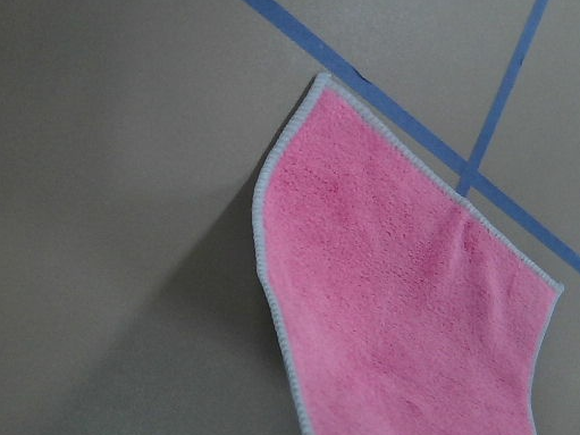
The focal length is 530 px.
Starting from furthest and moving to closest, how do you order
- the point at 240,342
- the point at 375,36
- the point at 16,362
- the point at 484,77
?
the point at 484,77 → the point at 375,36 → the point at 240,342 → the point at 16,362

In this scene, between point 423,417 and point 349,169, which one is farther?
point 423,417

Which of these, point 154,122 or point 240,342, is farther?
point 240,342

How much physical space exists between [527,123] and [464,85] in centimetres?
5.6

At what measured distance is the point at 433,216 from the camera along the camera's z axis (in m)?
0.300

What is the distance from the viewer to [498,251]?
0.327 metres

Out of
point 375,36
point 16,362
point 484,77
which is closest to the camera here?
point 16,362

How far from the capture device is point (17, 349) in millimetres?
208

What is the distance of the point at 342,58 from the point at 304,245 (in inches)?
3.81

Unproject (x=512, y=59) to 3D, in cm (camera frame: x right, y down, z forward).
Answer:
(13.4, -9.5, 32.6)

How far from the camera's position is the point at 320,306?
0.868 feet

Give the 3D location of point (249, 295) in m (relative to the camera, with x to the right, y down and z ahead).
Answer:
(-0.020, 0.038, 0.254)

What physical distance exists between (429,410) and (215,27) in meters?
0.233

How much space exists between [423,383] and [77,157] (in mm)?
219

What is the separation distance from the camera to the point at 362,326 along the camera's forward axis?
27.9cm

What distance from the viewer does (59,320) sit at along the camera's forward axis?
0.706ft

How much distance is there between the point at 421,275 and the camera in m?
0.297

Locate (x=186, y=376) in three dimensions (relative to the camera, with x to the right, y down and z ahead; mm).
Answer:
(-48, 74, 242)

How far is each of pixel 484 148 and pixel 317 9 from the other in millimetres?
132

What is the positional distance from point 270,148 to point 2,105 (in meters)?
0.116

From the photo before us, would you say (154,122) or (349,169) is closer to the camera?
(154,122)

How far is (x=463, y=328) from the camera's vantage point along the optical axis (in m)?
0.314

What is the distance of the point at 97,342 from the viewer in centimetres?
22.2
